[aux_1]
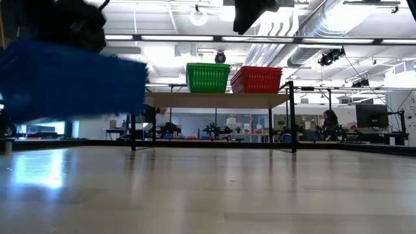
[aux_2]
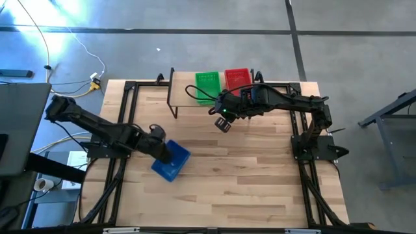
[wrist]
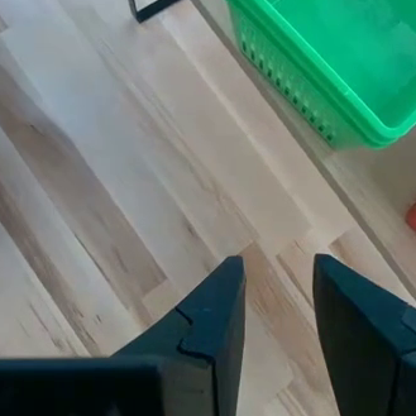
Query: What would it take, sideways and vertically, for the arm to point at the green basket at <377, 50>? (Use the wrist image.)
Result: 7.3 cm right, then 5.6 cm up.
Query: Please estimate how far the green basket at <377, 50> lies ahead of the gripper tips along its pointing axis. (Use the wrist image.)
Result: 17.7 cm.
